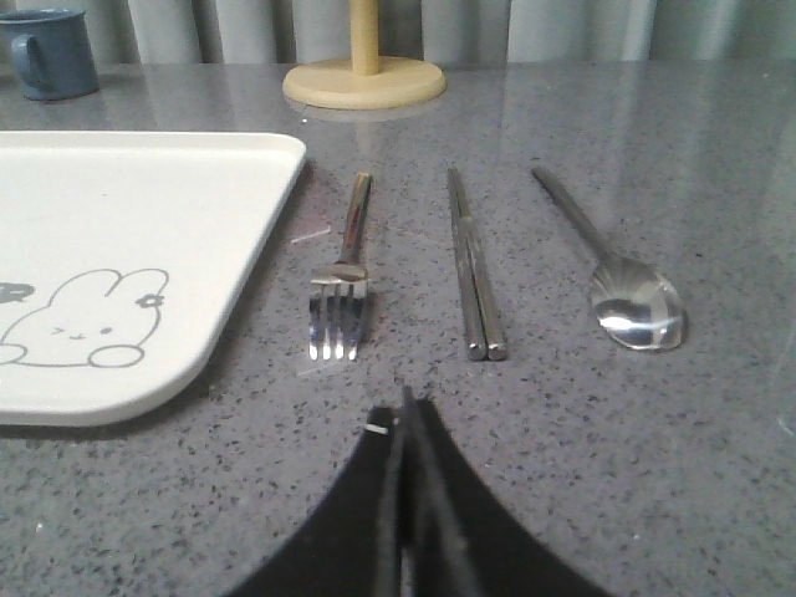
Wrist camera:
If a text caption were centered exactly between the fork located at (x=338, y=297) and the spoon located at (x=637, y=304), on which side of the caption would the spoon located at (x=637, y=304) be: left or right?
right
Imagine looking back at the camera from the far side of the scene. Would the fork located at (x=338, y=297) be on your left or right compared to the spoon located at (x=637, y=304)?
right
